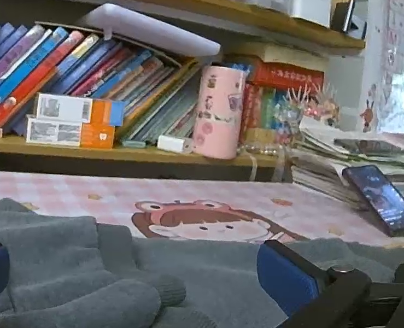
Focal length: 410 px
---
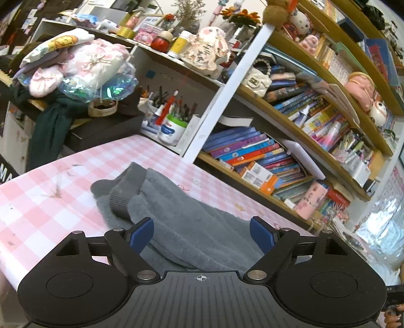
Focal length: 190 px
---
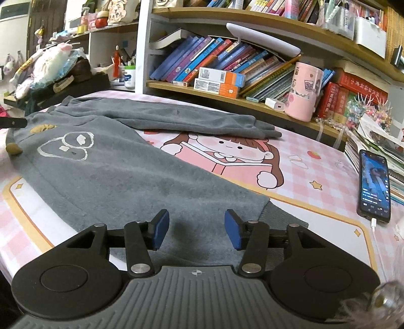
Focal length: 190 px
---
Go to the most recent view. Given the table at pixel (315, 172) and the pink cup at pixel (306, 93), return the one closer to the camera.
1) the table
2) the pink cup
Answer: 1
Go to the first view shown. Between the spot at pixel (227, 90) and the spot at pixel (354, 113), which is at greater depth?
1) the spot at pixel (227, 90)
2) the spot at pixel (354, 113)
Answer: 2
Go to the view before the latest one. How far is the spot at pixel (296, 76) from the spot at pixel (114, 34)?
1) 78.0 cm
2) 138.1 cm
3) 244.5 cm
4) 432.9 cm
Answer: 1
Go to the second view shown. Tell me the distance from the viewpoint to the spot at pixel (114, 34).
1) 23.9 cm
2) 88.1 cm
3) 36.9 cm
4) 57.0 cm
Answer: 4
